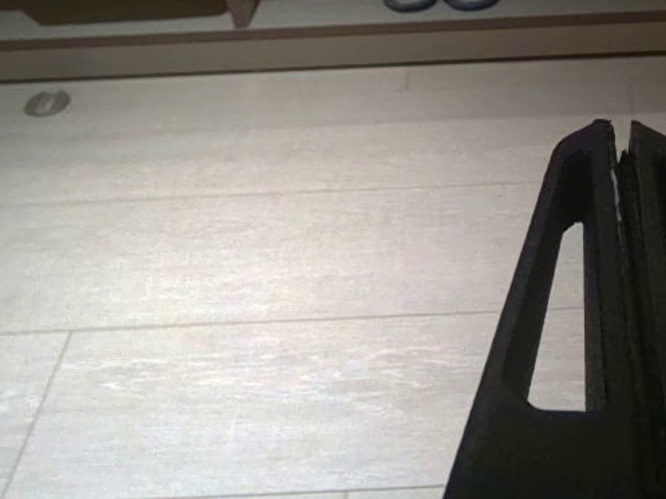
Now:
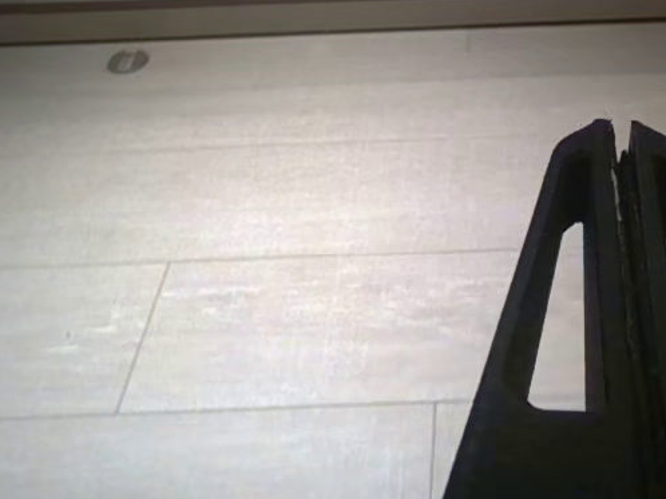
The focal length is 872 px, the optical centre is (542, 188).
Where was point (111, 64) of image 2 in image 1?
[29, 107]
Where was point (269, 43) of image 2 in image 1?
[197, 83]
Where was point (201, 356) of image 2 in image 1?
[96, 438]
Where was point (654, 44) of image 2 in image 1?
[603, 83]
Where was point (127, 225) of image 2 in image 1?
[30, 288]
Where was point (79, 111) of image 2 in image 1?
out of view
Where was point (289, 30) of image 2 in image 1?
[219, 68]
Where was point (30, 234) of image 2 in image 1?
out of view
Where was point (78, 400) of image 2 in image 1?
out of view
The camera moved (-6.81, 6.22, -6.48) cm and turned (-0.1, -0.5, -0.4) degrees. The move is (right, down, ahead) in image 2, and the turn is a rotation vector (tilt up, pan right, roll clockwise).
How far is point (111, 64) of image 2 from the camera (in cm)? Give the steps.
Same point in image 1: (29, 107)
Lens distortion: small
Without the rotation = (29, 107) rotated by (0.1, 0.5, 0.4) degrees = (40, 102)
Parallax in x = 40 - 111 = -71 px
Pixels from centre = 40 - 542 = -502 px
Depth = (focal length · move right - pixels from centre · move ahead) / parallax = (872 · (-6.81) - (-502) · (-6.48)) / (-71) = (-5938.32 - 3252.96) / (-71) = -9191.28 / (-71) = 129.5 cm
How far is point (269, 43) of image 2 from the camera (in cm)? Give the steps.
Same point in image 1: (197, 83)
Lens distortion: small
Without the rotation = (197, 83) rotated by (0.1, 0.5, 0.4) degrees = (206, 79)
Parallax in x = 206 - 269 = -63 px
Pixels from centre = 206 - 542 = -336 px
Depth = (focal length · move right - pixels from centre · move ahead) / parallax = (872 · (-6.81) - (-336) · (-6.48)) / (-63) = (-5938.32 - 2177.28) / (-63) = -8115.6 / (-63) = 128.8 cm
